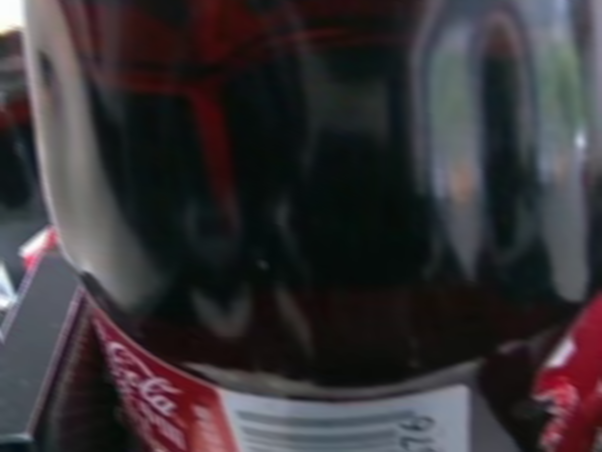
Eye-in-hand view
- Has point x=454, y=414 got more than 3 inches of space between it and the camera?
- No
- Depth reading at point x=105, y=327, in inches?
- 2.3 inches
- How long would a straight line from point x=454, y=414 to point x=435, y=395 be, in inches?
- 0.1 inches
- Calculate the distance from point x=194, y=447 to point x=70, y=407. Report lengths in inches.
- 0.5 inches
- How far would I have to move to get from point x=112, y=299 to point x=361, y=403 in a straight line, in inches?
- 0.9 inches
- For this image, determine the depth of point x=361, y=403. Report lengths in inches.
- 2.1 inches
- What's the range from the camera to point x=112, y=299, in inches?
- 2.2 inches
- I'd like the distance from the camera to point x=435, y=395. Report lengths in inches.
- 2.1 inches
